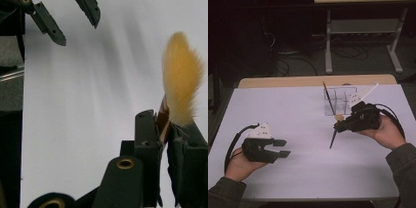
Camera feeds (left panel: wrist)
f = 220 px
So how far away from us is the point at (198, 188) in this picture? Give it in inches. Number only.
2.8

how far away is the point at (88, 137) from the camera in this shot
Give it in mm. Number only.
280

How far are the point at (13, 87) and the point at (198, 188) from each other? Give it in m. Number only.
1.233

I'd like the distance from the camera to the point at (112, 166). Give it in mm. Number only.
72

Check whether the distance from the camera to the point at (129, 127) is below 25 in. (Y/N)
Y

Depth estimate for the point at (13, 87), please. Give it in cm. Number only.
120.4

